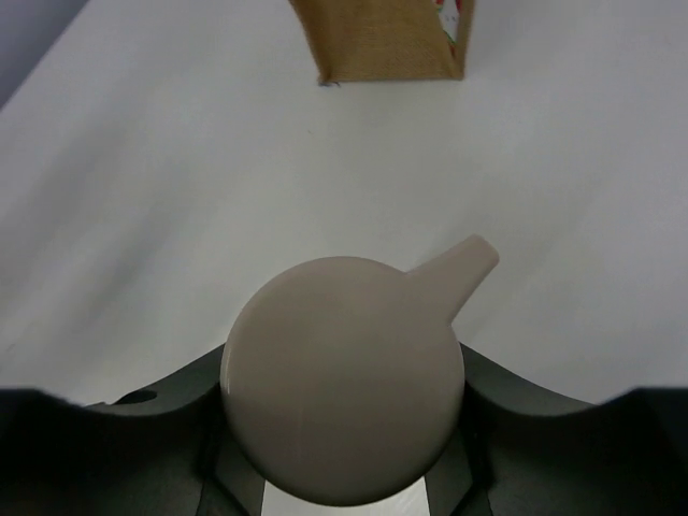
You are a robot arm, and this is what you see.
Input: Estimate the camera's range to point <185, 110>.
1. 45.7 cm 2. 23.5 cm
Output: 1. 45.7 cm
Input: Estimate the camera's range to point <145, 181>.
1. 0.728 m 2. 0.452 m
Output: 2. 0.452 m
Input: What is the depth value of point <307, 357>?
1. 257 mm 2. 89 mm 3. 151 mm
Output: 2. 89 mm
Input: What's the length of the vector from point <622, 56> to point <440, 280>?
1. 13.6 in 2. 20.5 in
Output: 1. 13.6 in
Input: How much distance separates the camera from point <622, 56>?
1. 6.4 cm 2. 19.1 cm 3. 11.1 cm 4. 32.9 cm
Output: 4. 32.9 cm
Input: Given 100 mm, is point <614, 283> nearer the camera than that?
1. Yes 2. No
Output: 2. No
